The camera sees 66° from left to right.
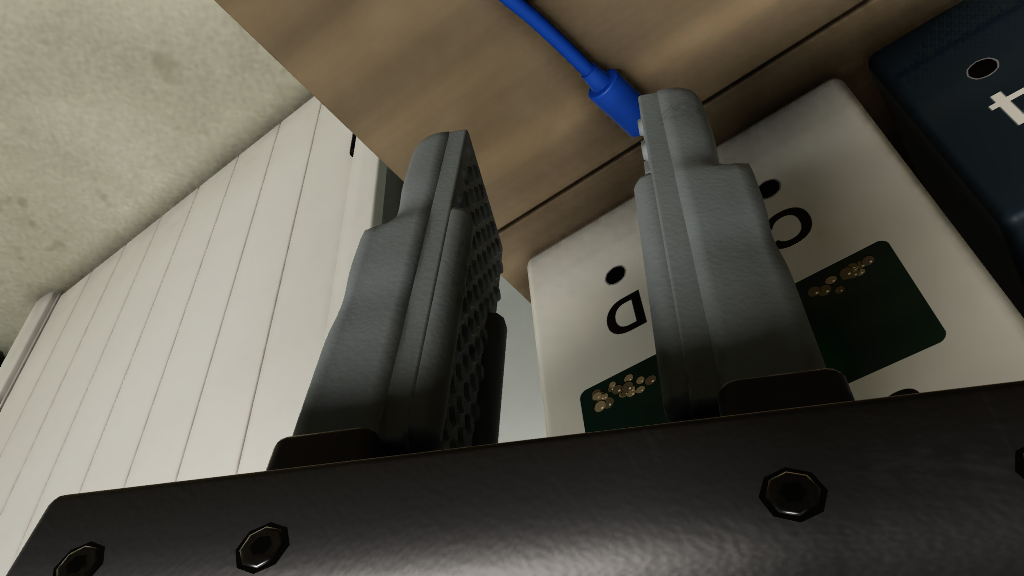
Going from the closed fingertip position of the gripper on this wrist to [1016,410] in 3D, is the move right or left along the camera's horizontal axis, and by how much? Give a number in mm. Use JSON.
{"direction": "right", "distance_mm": 28}

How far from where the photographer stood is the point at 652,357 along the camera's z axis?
29.6 centimetres

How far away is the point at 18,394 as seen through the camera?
1.264 metres

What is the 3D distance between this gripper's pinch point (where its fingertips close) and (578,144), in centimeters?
19.7

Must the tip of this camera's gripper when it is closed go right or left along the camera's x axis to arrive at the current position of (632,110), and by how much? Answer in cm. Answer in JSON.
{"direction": "right", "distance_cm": 3.8}

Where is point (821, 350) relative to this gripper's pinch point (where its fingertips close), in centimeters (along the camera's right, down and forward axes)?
(8.8, 4.1, 10.2)

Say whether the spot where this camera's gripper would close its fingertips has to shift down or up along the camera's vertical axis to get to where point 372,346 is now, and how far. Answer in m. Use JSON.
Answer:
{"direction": "down", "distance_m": 0.029}

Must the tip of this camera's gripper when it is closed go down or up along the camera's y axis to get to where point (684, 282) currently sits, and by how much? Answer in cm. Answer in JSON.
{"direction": "down", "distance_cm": 2.1}

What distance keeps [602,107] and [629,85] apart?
0.014 m

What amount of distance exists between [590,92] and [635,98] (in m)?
0.018

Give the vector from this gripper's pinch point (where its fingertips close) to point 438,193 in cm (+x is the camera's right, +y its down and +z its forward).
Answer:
(-2.2, 0.6, -2.3)

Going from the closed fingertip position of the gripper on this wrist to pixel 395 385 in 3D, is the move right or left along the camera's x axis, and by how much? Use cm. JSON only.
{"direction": "left", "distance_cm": 2.4}

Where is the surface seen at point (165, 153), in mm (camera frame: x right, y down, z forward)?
(-563, -218, 1293)

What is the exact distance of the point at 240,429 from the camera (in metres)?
0.749

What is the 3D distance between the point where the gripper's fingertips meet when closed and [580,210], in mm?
218

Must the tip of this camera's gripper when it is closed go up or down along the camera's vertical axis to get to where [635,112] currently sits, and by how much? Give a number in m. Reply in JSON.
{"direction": "up", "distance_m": 0.049}

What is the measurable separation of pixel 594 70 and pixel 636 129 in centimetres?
3.1

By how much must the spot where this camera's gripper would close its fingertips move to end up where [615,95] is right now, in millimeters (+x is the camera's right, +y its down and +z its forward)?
(30, -54, 161)

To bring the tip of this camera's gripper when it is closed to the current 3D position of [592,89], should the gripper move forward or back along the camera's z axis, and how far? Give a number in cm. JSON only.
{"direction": "forward", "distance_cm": 16.4}

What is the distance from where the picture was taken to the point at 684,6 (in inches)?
12.00
